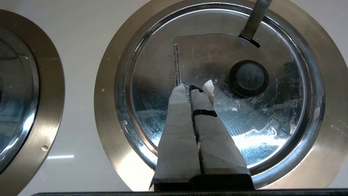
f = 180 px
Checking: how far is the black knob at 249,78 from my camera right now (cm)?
18.7 centimetres.

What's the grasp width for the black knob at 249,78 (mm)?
41 millimetres.

